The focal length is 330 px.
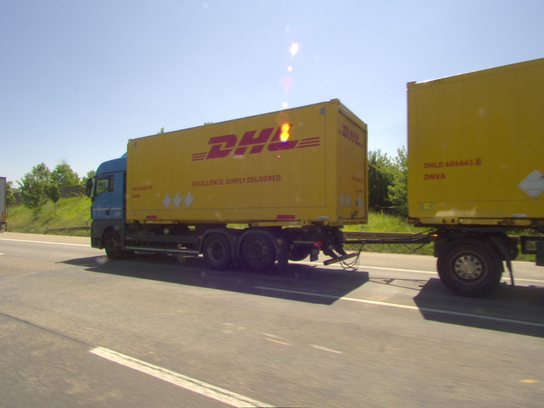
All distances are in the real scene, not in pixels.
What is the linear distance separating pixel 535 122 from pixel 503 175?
933 millimetres

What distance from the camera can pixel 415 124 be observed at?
21.7 feet

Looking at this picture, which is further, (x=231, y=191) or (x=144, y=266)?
(x=144, y=266)

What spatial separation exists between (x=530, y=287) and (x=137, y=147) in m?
11.3

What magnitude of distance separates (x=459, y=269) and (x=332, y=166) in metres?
3.17

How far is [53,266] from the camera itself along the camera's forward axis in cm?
986

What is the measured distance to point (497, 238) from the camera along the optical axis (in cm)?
637

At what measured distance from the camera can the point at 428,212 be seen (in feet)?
21.3

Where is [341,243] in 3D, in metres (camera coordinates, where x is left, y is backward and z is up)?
(-1.77, -8.54, -0.96)

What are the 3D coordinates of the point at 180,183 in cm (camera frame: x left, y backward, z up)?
(274, -994, 58)

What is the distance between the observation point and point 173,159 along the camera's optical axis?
10.2 meters

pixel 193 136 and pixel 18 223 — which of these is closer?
pixel 193 136

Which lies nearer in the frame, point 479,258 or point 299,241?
point 479,258

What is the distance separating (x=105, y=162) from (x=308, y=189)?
831 centimetres

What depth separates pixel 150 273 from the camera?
8.74 metres

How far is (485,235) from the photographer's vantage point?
21.3 ft

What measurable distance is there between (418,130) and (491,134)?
1209 mm

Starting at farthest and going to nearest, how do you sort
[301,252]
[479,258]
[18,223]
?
[18,223]
[301,252]
[479,258]

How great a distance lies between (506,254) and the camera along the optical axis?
6.15m

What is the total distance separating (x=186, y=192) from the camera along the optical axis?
9.81 m

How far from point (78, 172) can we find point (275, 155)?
76.5 m

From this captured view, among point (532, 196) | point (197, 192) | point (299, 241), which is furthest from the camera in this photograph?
point (197, 192)

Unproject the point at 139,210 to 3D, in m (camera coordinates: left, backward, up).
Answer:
(4.32, -10.87, -0.20)
